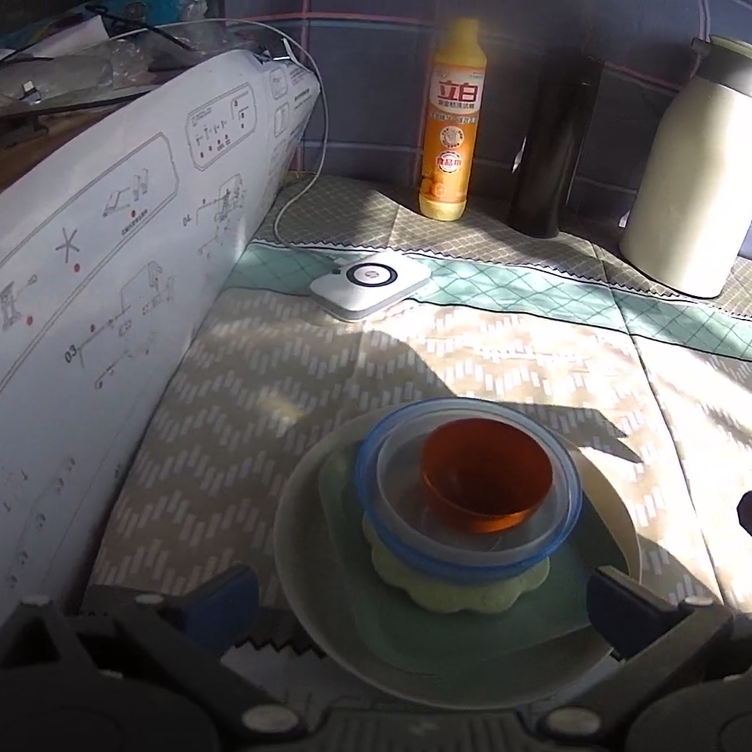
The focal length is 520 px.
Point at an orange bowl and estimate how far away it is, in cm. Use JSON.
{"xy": [484, 479], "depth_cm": 26.9}
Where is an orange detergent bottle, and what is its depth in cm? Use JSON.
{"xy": [453, 117], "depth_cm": 46.8}
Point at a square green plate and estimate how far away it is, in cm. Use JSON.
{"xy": [512, 618], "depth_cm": 23.5}
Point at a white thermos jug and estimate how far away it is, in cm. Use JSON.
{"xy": [707, 173], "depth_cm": 43.7}
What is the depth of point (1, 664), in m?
0.061
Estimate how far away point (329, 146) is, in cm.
57.7
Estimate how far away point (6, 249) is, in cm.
14.9
